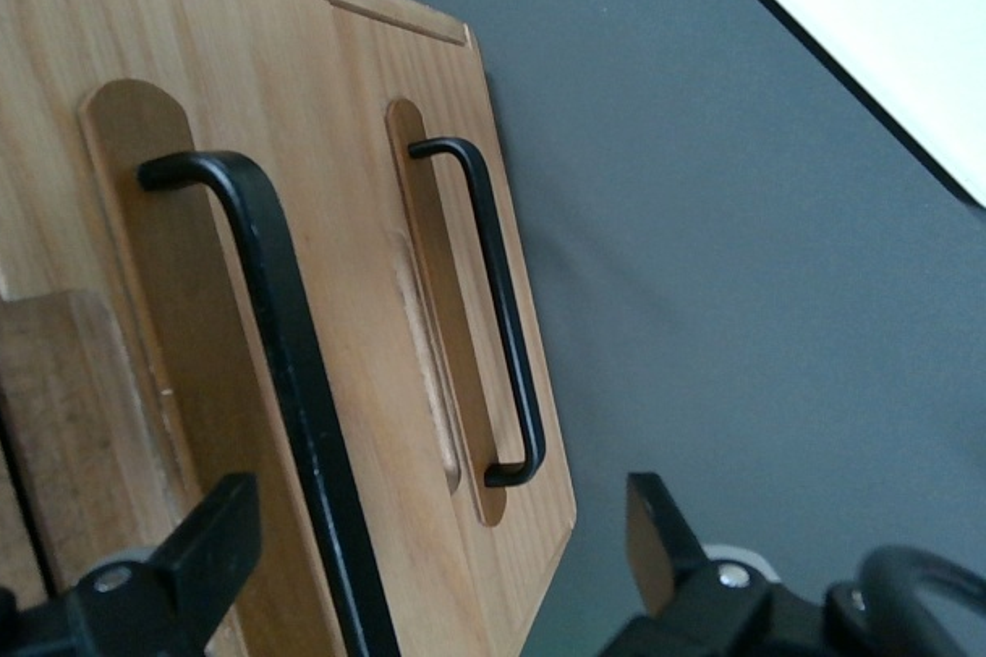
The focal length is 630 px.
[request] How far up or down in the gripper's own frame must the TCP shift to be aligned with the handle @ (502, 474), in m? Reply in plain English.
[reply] The gripper's vertical error to the handle @ (502, 474), expressed in its own frame, is 0.067 m down.
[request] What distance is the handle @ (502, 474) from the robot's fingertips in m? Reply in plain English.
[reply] From the end effector fingertips to the handle @ (502, 474) it is 0.162 m.
